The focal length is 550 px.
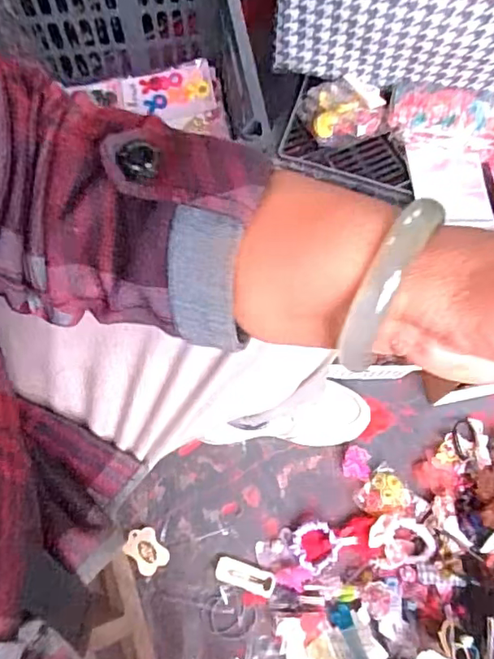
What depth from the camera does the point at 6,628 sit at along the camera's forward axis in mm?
203

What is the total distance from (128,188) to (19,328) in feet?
0.521

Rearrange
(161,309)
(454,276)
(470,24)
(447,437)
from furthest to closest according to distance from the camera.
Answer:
(447,437), (470,24), (161,309), (454,276)

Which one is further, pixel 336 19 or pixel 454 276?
pixel 336 19

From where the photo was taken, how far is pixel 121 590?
68.6cm

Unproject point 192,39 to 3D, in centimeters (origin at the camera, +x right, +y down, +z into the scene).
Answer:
(-8.1, -43.9, 86.5)

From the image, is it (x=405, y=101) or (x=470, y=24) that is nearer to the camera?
(x=470, y=24)

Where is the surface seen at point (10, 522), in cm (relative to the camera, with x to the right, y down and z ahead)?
(-9.2, 7.6, 21.7)

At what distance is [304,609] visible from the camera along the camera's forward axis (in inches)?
26.29

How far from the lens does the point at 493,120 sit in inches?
25.99

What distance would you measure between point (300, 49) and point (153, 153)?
22.92 inches

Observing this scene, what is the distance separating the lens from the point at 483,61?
65.1cm

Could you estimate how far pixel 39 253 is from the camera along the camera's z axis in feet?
0.855

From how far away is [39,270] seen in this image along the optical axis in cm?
26.7

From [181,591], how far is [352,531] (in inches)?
9.10

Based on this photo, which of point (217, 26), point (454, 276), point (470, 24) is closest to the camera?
point (454, 276)

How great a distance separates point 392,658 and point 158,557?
1.018ft

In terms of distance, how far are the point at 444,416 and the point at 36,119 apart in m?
0.687

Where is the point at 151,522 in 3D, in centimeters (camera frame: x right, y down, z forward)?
(-12.5, 25.9, 72.4)

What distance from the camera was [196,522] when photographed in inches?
28.36

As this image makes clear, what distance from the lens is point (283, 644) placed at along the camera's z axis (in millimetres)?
659

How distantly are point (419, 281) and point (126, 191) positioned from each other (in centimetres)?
12.2

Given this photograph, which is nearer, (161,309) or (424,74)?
(161,309)
